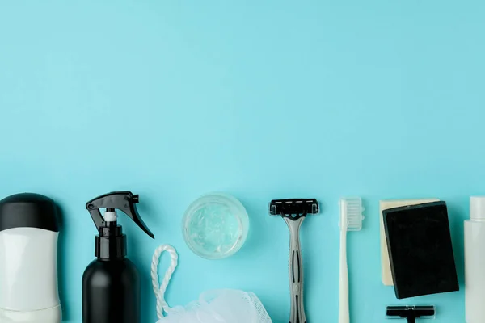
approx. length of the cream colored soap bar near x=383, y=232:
3 inches
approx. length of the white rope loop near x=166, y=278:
3 inches
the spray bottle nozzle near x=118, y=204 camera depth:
32 inches
